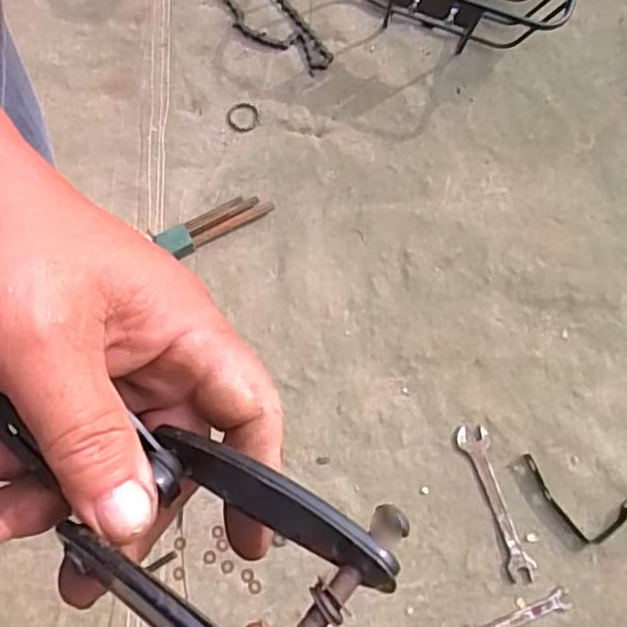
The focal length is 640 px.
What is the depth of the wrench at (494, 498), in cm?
64.7
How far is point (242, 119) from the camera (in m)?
0.753
